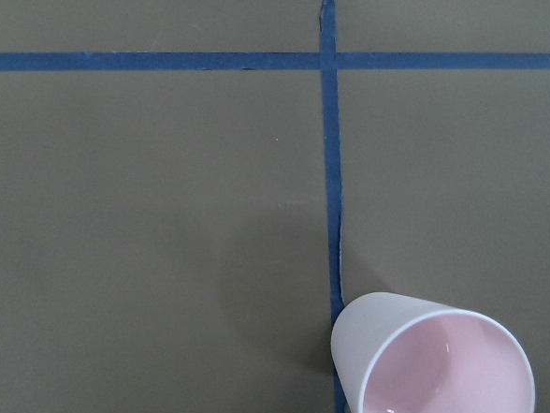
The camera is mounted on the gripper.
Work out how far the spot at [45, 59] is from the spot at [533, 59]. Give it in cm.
28.6

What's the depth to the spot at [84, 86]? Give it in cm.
23.7

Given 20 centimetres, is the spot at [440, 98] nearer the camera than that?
no

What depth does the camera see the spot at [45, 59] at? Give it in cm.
23.4

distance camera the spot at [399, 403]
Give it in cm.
24.5

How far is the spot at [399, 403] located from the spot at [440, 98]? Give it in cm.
17.9

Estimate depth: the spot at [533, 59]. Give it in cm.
26.9

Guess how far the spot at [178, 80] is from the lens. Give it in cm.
24.3

